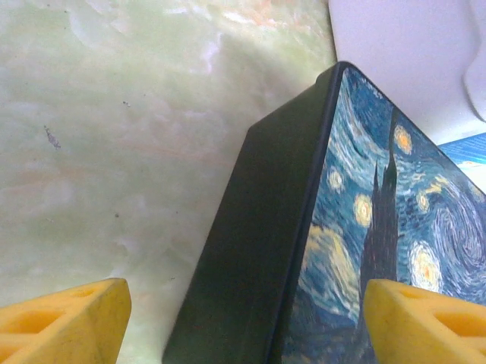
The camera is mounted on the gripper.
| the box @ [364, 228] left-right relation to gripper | right |
